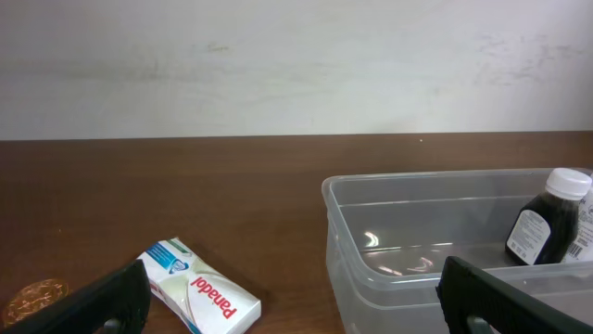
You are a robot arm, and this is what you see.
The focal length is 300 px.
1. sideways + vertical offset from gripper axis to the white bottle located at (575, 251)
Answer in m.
0.282 m to the right, 0.137 m down
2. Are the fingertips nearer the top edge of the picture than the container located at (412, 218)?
no
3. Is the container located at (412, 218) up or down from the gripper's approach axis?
down
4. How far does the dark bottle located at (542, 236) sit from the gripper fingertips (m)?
about 0.325 m
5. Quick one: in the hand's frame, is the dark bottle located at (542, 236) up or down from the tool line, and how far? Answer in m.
0.122 m down
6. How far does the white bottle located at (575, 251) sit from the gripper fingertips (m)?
about 0.353 m
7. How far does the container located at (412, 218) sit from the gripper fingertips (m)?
about 0.266 m
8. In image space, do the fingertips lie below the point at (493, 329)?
no
